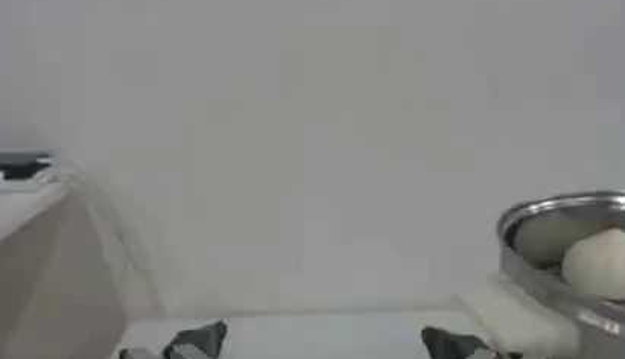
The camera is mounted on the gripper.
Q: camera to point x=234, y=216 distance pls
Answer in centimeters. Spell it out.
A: sixty-nine centimetres
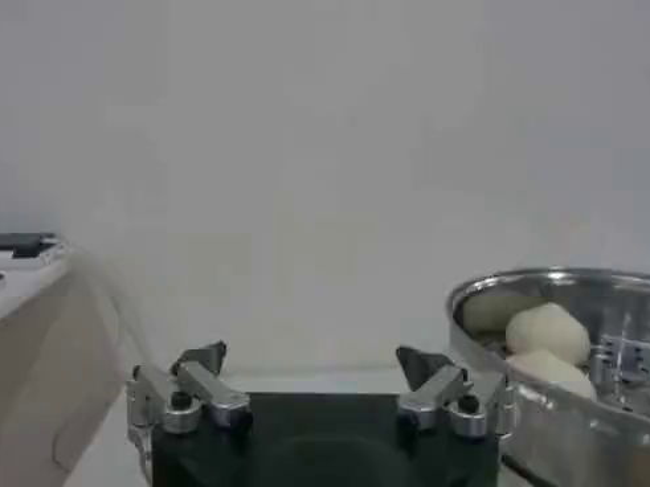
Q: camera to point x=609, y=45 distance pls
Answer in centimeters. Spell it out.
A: sixty-three centimetres
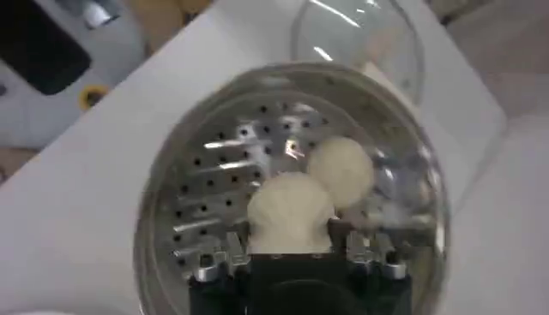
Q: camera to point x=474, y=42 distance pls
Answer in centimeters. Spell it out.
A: one hundred nine centimetres
